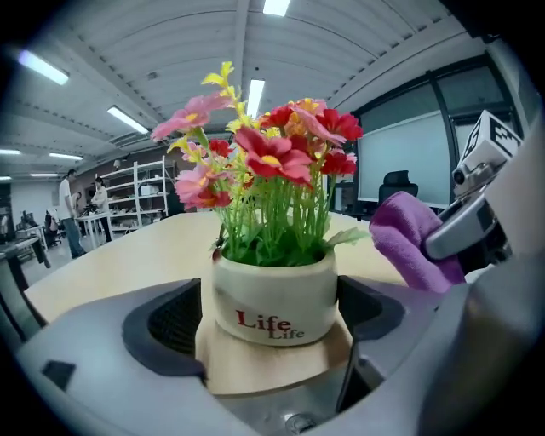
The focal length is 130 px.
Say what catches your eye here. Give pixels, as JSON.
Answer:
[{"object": "flower pot", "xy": [272, 302]}]

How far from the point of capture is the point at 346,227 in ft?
1.53
